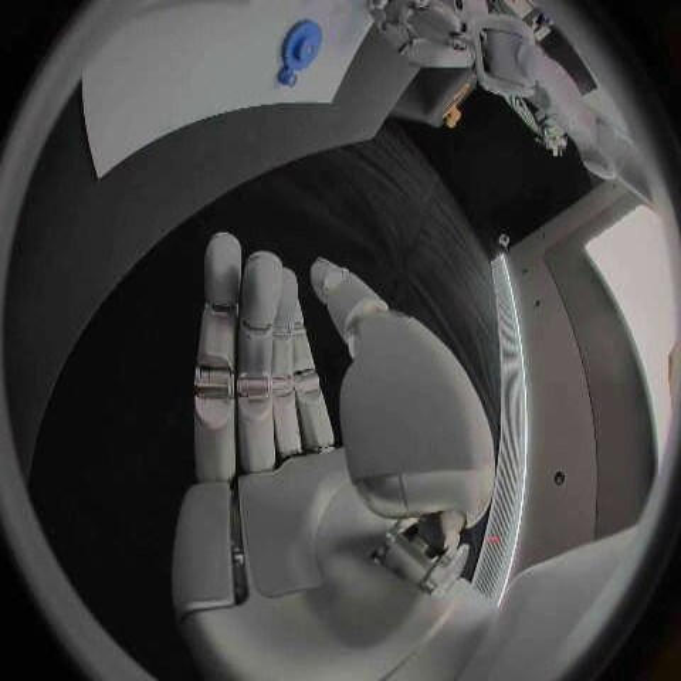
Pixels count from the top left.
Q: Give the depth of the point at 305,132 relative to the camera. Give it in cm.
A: 30.2 centimeters
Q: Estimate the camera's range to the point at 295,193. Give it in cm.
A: 73.0 centimeters
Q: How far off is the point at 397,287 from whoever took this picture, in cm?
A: 92.5 centimeters
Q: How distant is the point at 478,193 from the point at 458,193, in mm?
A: 258 millimeters
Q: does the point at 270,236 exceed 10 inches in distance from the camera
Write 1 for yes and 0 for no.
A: 1
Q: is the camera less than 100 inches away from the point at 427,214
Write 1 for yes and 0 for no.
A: 1
